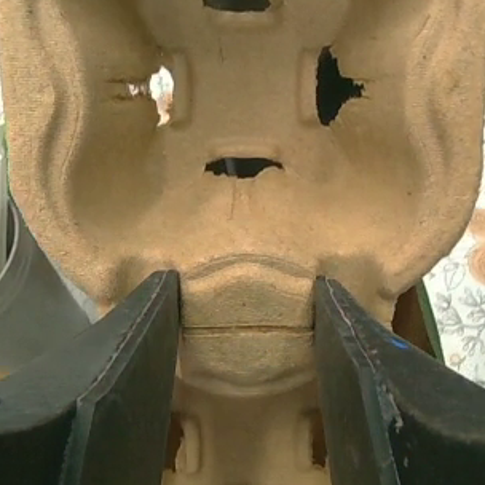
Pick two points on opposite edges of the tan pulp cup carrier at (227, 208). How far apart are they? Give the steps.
True span ≈ 10.0 cm
Endpoints: (21, 208), (471, 208)
Span in the image = 471 − 21 = 450 px
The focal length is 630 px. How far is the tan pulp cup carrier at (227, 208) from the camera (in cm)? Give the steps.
Distance from the camera = focal length × true span / span in the image = 630 × 10.0 / 450 = 14.0 cm
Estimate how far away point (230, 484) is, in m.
0.20
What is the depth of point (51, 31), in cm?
13.3
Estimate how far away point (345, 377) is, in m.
0.10
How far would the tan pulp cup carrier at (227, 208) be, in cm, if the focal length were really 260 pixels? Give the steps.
Distance from the camera = focal length × true span / span in the image = 260 × 10.0 / 450 = 5.8 cm
